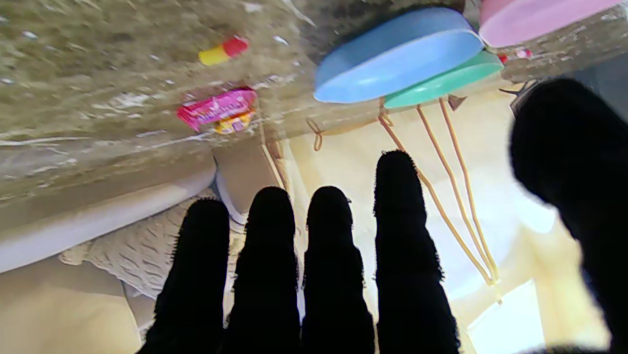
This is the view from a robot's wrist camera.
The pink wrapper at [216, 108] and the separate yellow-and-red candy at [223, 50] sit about 9 centimeters from each other.
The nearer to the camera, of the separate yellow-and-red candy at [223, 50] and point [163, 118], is the separate yellow-and-red candy at [223, 50].
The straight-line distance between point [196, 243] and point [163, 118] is 21 centimeters.
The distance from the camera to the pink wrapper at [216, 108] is 29 centimeters.
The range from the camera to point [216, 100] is 28 centimeters.
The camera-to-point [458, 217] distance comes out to 71 centimeters.
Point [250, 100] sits 30 centimeters from the camera.
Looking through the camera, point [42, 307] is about 47 centimeters away.
